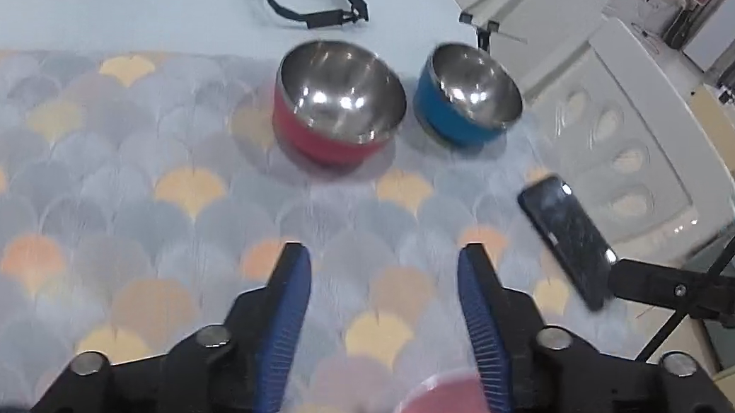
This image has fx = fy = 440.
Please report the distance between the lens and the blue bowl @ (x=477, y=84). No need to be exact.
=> 48 centimeters
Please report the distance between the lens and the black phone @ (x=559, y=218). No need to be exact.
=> 44 centimeters
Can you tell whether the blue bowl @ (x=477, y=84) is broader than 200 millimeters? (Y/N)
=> N
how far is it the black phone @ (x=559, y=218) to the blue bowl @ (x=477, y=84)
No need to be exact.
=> 18 centimeters
